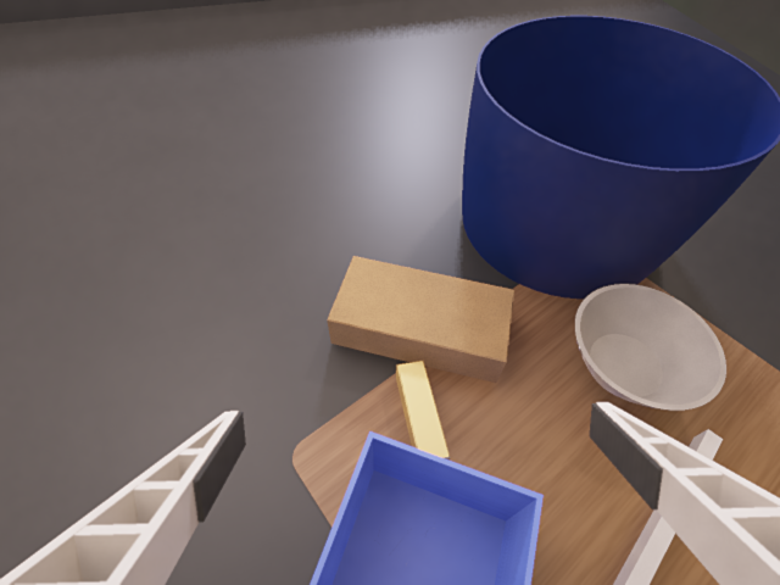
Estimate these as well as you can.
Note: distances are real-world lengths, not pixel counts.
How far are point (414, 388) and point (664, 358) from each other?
16.7 cm
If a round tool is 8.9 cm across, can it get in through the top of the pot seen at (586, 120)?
Yes
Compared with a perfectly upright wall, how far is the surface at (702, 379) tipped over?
29°
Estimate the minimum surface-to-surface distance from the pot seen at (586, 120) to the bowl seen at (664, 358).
1.0 cm
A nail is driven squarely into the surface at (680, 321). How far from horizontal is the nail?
28°
